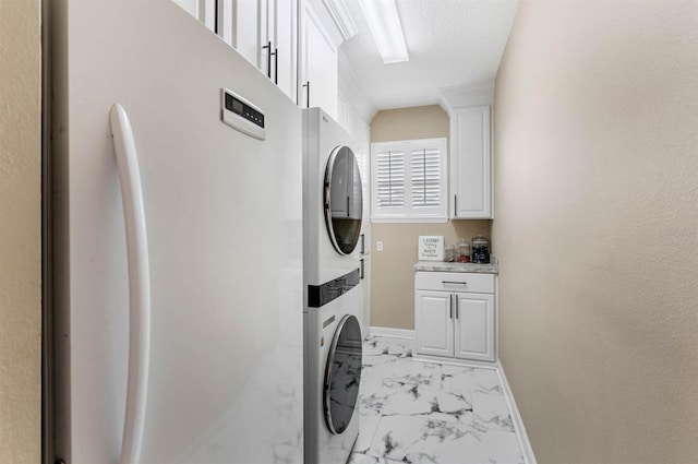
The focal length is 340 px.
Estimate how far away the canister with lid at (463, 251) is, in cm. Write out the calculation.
Edge pixels: (463, 239), (463, 262)
True size ≈ 25.6 cm
Apparent size = 262 - 239 = 23 px
Distance = focal length * true size / apparent size = 340 * 25.6 / 23 = 378.4 cm
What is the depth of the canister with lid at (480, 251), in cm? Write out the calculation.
Edge pixels: (480, 235), (480, 263)
True size ≈ 29.0 cm
Apparent size = 263 - 235 = 28 px
Distance = focal length * true size / apparent size = 340 * 29.0 / 28 = 352.1 cm
